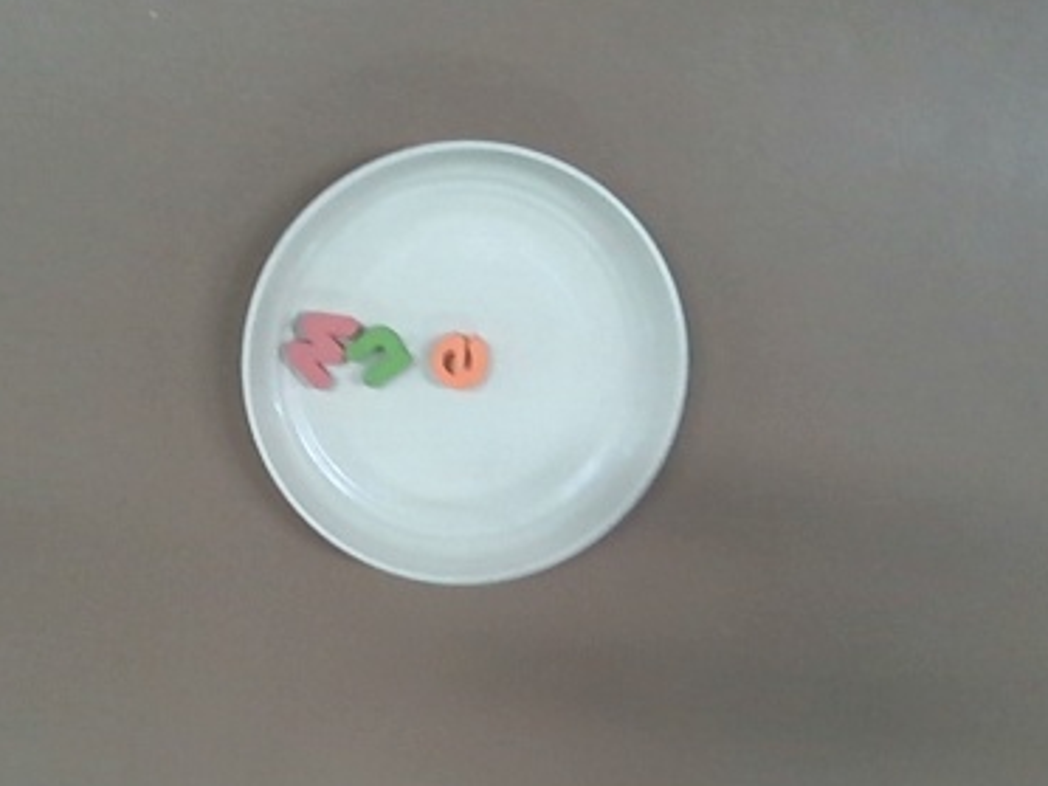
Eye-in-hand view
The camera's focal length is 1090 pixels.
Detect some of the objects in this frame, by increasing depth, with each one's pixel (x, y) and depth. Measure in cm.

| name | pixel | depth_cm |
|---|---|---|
| orange letter | [460, 362] | 49.9 |
| white plate | [578, 311] | 50.0 |

